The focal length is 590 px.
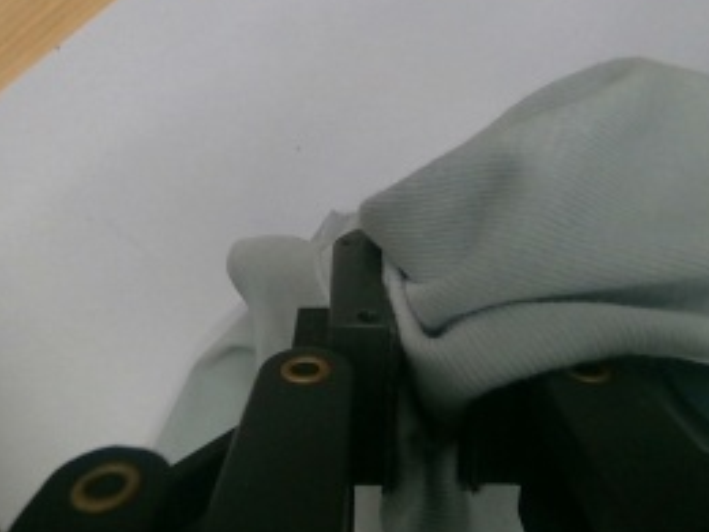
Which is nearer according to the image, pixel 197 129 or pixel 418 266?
pixel 418 266

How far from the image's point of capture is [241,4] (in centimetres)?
33.8

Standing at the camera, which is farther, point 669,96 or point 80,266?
point 80,266

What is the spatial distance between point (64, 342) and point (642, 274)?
0.298m

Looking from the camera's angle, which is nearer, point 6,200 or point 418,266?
point 418,266

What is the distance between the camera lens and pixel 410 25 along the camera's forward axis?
0.332 m

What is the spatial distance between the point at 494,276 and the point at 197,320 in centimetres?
24.8

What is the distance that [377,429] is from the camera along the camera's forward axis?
8.0 centimetres

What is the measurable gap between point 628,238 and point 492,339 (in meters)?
0.021

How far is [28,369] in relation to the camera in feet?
0.991

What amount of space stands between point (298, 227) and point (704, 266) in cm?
25.1

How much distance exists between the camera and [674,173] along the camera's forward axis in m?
0.076

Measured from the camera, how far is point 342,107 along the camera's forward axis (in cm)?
32.4

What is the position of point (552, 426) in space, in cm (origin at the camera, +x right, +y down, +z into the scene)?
(2.2, 1.8, 6.7)

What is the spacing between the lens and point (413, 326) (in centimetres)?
8.5

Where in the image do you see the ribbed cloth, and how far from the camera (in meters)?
(642, 230), 0.075 meters

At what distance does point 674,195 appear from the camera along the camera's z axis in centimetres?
7.6

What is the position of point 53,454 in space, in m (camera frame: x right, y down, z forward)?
(-0.150, 0.093, 0.294)
